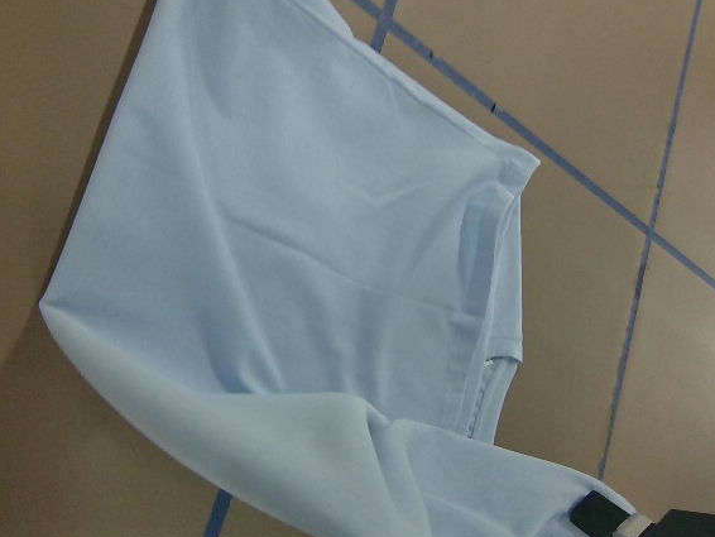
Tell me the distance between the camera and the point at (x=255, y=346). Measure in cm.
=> 37.8 cm
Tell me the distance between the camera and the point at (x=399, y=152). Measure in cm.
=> 44.8 cm
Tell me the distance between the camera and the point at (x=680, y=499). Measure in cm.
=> 68.2 cm
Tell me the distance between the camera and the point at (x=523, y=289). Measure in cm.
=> 53.0 cm
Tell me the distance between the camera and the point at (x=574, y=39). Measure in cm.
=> 57.6 cm
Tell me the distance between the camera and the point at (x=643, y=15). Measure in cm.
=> 65.0 cm
